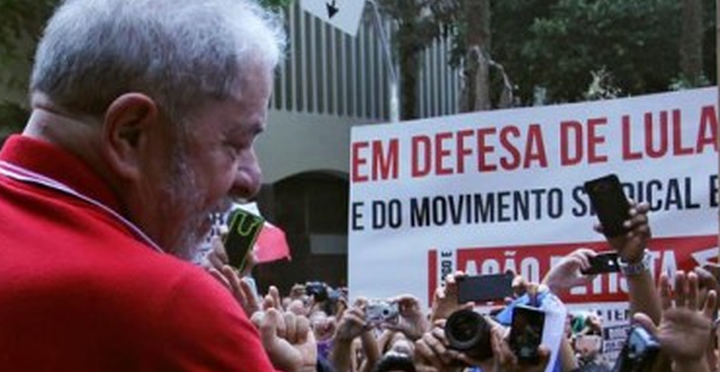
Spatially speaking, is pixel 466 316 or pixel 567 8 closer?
pixel 466 316

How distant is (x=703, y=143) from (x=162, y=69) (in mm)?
4779

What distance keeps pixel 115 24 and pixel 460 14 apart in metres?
31.9

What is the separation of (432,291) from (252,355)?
212 inches

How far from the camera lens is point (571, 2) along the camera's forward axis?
96.7 ft

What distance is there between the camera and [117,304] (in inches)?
67.7

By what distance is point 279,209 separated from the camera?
35551 millimetres

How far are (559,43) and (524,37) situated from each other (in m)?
1.95

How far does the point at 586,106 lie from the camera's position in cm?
669

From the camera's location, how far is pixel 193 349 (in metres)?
1.72

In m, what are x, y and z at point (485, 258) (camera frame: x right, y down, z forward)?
(0.64, 0.37, 6.92)

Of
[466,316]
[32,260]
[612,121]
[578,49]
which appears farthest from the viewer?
[578,49]

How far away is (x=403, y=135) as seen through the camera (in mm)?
7379

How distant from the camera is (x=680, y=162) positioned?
6387 mm

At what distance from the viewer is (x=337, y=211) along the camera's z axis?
37.7 m

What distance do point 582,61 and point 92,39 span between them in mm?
27814

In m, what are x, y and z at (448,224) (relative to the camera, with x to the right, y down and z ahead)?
(0.46, 0.20, 7.14)

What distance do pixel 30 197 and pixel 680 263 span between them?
486cm

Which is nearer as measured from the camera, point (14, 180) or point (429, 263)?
point (14, 180)

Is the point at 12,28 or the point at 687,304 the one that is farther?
the point at 12,28

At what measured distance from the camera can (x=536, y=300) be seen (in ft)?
16.7

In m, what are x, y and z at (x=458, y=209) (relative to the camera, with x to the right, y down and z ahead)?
(0.51, 0.12, 7.11)

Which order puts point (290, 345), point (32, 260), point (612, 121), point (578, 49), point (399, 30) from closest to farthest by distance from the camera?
point (32, 260) → point (290, 345) → point (612, 121) → point (578, 49) → point (399, 30)
